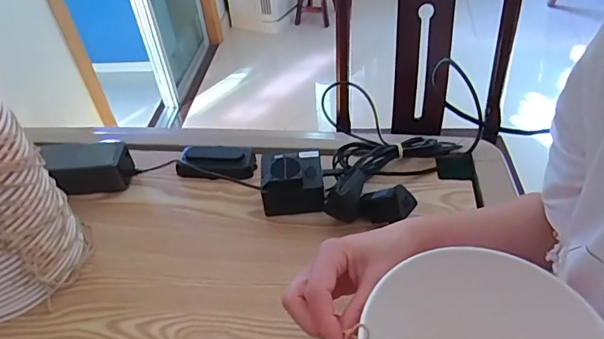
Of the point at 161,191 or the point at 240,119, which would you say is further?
the point at 240,119

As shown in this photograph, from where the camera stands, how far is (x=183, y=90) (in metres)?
2.24

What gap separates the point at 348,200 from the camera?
0.52m

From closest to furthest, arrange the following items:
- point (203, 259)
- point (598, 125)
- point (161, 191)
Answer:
point (598, 125) < point (203, 259) < point (161, 191)

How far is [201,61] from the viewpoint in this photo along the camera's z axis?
8.051 ft

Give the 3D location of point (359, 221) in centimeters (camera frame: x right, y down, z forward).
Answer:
(7.0, 6.2, 55.3)

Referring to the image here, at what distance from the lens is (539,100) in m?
2.07

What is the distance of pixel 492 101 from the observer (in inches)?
46.99

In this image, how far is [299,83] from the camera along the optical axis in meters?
2.28

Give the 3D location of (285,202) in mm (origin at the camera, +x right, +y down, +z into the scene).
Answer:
(-21, 40, 563)

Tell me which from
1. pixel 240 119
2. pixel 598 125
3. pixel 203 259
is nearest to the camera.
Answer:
pixel 598 125

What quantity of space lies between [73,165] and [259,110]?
1588 millimetres

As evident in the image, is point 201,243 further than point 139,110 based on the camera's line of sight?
No

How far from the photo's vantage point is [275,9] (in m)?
2.74

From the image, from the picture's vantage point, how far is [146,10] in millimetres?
2140

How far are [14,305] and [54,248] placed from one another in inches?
2.75

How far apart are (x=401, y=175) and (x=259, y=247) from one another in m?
0.21

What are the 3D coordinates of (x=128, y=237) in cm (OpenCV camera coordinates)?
(-21.5, 8.4, 56.7)

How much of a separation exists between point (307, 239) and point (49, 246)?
280 mm

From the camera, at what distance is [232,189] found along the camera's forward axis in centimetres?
60.8

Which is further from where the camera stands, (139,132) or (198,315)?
(139,132)

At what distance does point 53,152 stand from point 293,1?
93.76 inches

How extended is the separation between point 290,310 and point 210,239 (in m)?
0.22
